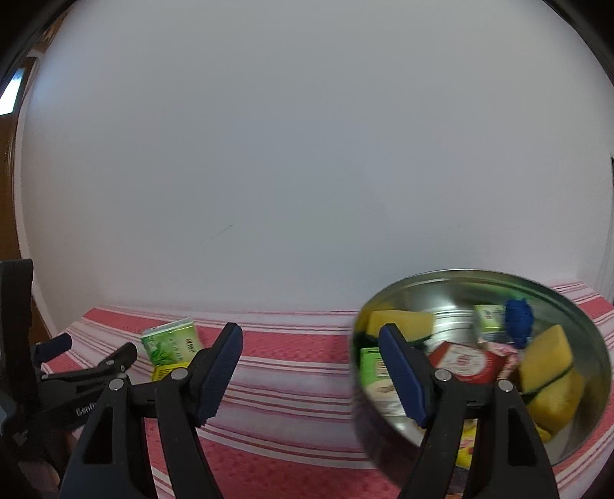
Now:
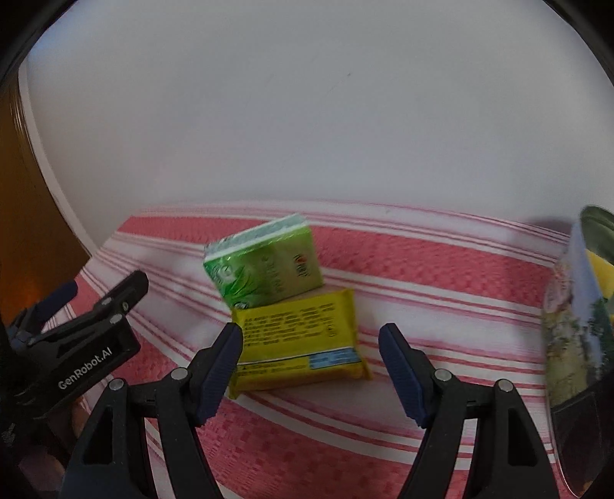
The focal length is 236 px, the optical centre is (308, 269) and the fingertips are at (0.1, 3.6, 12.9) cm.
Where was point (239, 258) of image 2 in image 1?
[158, 337]
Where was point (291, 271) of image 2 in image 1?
[185, 348]
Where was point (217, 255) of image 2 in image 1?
[148, 335]
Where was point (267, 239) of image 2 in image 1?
[172, 329]
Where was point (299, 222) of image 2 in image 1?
[189, 322]
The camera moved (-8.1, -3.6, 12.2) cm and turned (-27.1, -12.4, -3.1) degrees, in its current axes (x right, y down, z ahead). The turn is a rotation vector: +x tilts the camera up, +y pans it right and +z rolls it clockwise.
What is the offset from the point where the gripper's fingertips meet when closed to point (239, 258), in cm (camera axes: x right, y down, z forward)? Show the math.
Match in image 1: (158, 337)
Lens distortion: too large to triangulate
Estimated depth ≈ 16.6 cm
Right of the camera = (x - centre x) * depth / focal length = (239 - 308) * 16.6 / 236 = -4.9 cm
Down from the camera = (y - centre y) * depth / focal length = (258 - 269) * 16.6 / 236 = -0.8 cm
Offset = (right, down, depth) - fingertips = (-4.9, -0.8, 16.6) - (0.1, 3.6, 12.9) = (-5.0, -4.4, 3.7) cm
Between the fingers? no
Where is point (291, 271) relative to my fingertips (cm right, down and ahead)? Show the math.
Match in image 1: (185, 348)
Lens distortion: too large to triangulate
Estimated depth ≈ 18.4 cm
Right of the camera = (x - centre x) * depth / focal length = (291 - 308) * 18.4 / 236 = -1.3 cm
Down from the camera = (y - centre y) * depth / focal length = (271 - 269) * 18.4 / 236 = 0.2 cm
Offset = (right, down, depth) - fingertips = (-1.3, 0.2, 18.4) - (0.1, 3.6, 12.9) = (-1.4, -3.4, 5.5) cm
Between the fingers? no
